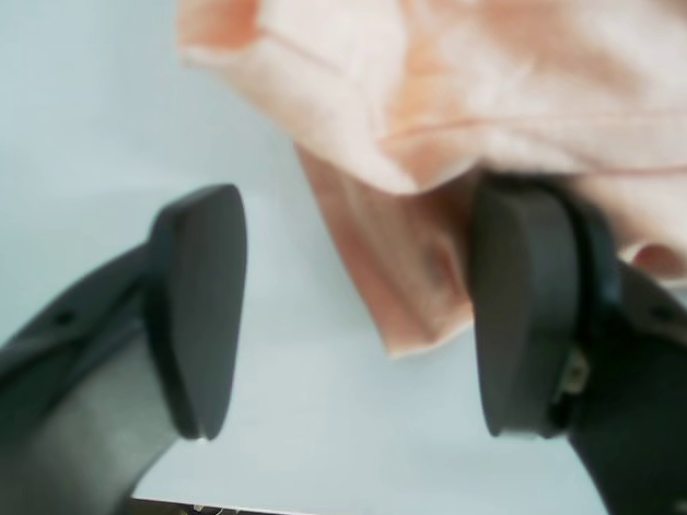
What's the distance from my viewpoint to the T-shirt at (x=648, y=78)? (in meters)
0.089 m

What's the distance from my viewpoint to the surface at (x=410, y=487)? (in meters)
0.144 m

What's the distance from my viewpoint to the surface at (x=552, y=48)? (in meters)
0.092 m

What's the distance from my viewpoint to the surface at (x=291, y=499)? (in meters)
0.160 m

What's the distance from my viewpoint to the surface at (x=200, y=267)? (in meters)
0.098 m

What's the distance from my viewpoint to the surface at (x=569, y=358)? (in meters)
0.081 m

